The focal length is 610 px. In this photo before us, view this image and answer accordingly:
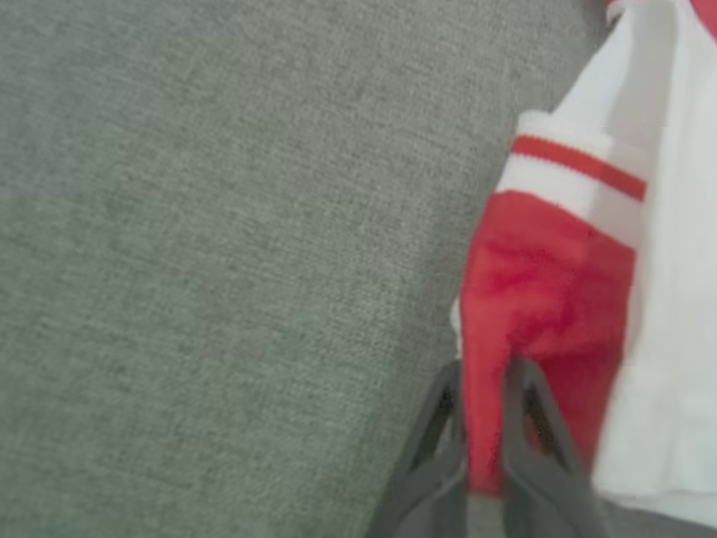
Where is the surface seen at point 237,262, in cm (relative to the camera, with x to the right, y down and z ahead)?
(-2.3, -0.1, 12.5)

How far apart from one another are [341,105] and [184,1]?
42mm

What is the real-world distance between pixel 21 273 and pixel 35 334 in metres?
0.012

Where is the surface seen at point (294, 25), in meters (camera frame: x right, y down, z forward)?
(-0.014, -0.058, 0.160)

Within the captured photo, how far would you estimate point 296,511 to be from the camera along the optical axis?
0.105 m

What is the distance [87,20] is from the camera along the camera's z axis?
0.481 ft

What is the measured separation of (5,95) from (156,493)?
83 millimetres

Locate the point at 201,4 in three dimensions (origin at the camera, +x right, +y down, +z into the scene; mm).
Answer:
(-35, -60, 156)

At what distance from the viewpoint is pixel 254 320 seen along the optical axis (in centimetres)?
12.0

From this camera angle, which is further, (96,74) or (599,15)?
(599,15)

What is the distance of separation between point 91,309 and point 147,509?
0.120 feet

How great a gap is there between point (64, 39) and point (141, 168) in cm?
3.5

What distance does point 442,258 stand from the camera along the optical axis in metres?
0.134

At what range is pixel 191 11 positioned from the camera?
0.505 ft

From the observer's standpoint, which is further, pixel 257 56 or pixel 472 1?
pixel 472 1

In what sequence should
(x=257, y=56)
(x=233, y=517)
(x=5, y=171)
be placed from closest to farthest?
(x=233, y=517), (x=5, y=171), (x=257, y=56)

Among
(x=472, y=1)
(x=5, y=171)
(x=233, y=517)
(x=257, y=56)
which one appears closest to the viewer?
(x=233, y=517)

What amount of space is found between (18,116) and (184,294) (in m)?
0.047

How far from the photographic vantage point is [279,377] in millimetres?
115

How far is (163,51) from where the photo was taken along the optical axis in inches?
5.76

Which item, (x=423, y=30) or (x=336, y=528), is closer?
(x=336, y=528)

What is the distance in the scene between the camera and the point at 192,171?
13.3 centimetres

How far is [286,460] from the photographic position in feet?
0.355
